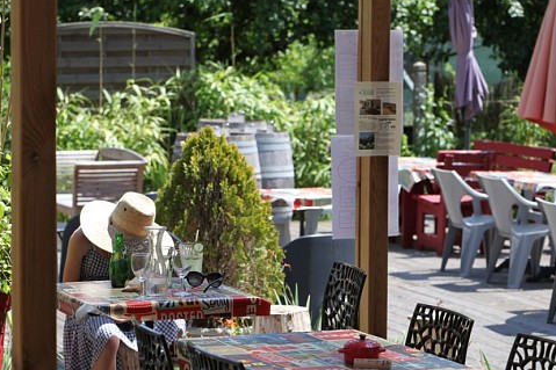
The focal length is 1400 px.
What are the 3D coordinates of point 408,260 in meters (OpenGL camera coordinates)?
(1.11, -0.64, -11.91)

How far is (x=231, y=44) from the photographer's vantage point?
61.5 ft

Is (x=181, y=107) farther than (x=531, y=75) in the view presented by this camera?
Yes

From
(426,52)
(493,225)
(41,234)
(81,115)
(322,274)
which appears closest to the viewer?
(41,234)

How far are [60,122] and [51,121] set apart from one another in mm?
10091

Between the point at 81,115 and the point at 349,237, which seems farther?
the point at 81,115

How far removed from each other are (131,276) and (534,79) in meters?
6.52

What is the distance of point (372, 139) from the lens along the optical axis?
594 cm

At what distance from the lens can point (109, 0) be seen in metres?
19.2

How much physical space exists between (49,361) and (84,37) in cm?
1202

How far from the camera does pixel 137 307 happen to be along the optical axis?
533 centimetres

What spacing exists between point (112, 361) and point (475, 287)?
17.0ft

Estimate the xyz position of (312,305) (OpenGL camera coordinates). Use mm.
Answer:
(186, -644, -7429)

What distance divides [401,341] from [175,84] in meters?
8.10

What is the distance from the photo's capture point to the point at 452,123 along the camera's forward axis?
16.9 metres

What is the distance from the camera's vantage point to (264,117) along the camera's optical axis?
15.2 m

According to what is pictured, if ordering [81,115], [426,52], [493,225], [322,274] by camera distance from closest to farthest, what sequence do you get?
[322,274]
[493,225]
[81,115]
[426,52]

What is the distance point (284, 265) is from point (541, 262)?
15.9ft

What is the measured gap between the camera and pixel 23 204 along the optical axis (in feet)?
13.5

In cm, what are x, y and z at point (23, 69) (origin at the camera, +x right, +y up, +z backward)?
(-74, 34, -406)

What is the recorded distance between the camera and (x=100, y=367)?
5782 mm

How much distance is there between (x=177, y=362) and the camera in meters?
5.05

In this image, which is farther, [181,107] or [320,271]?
[181,107]
